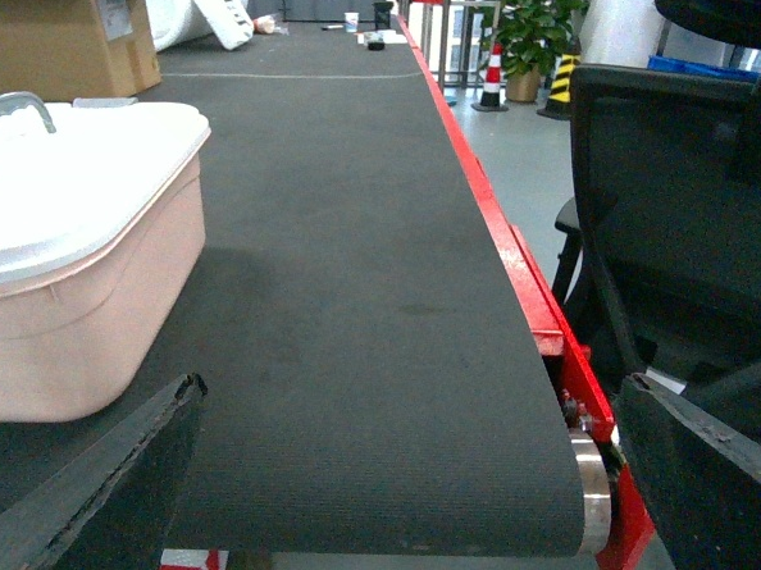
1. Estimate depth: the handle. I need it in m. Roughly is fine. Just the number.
0.38
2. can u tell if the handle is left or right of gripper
left
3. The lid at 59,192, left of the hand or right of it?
left
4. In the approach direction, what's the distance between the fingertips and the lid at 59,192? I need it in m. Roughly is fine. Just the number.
0.23
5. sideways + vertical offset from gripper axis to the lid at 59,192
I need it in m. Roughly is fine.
left by 0.20 and down by 0.05
